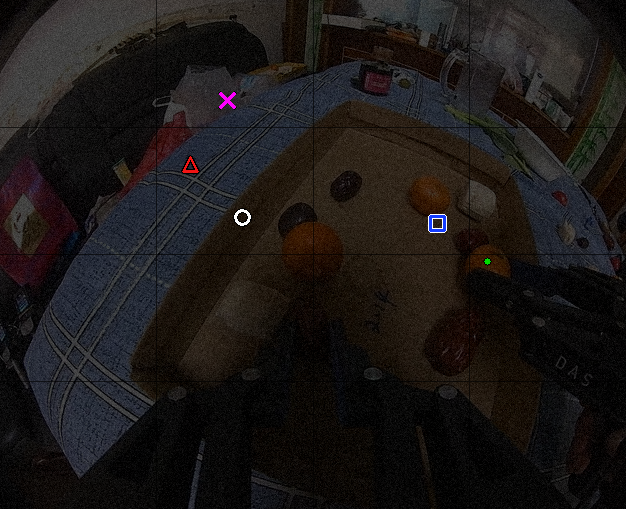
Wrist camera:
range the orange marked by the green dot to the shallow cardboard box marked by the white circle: 15.5cm
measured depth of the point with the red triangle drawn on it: 18.9cm
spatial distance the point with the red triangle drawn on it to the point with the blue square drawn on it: 22.0cm
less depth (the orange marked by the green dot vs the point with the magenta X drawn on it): The orange marked by the green dot
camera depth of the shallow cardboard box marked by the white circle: 13.9cm
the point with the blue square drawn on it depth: 18.2cm
